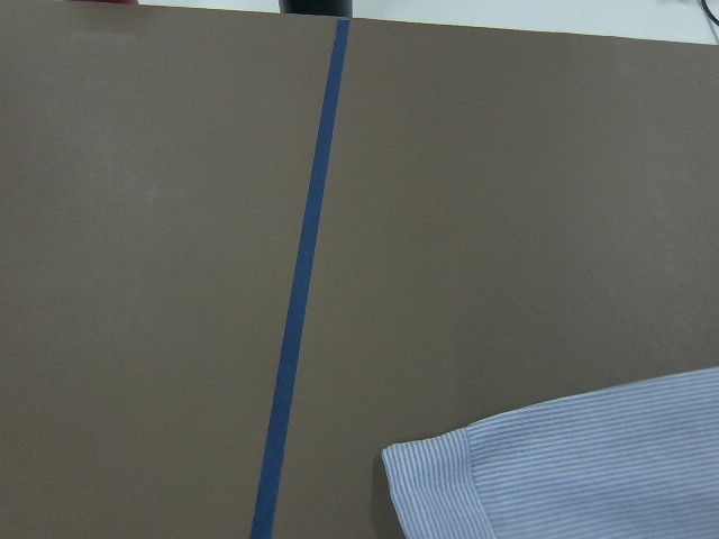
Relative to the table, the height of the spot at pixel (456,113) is 0 millimetres.
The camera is 277 millimetres above the table.
